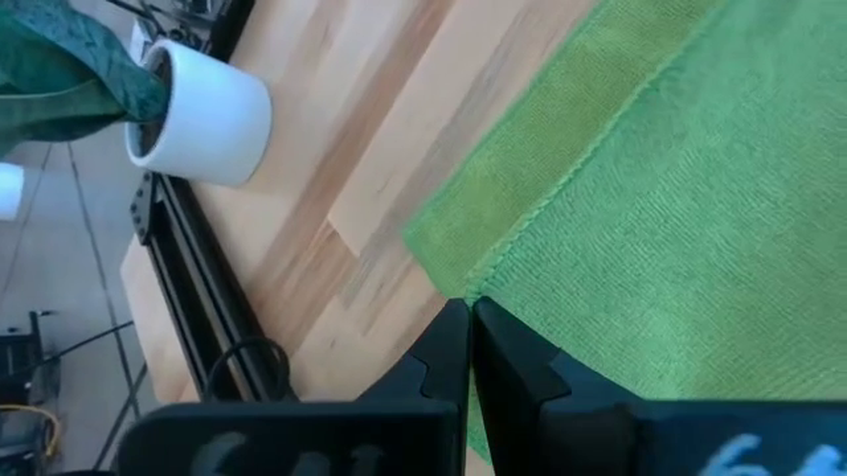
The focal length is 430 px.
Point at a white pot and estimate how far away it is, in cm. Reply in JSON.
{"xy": [209, 146], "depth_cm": 31.9}
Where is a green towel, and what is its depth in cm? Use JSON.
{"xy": [668, 259], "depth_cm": 15.4}
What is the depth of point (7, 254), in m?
4.821
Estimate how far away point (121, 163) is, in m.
3.224
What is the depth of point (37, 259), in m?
4.374
